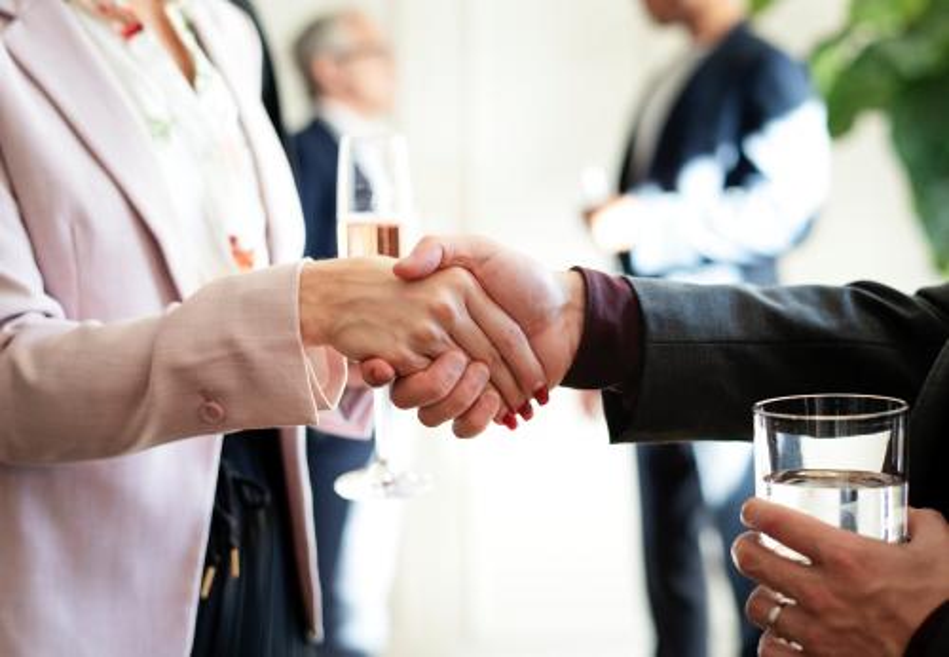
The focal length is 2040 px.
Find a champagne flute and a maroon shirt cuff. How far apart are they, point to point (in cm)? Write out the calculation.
Champagne flute: pixel (376, 236), depth ≈ 132.6 cm
Maroon shirt cuff: pixel (608, 335), depth ≈ 134.9 cm
Gap in the image plane ≈ 16.5 cm
Depth gap = 134.9 − 132.6 = 2.3 cm
Total distance = √(gap in the image plane² + depth gap²) = √(16.5² + 2.3²) = 16.7 cm
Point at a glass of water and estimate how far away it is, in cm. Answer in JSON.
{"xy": [836, 462], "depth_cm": 104.9}
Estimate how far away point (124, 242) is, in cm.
125.6
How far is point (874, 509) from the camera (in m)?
1.04
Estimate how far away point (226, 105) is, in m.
1.41
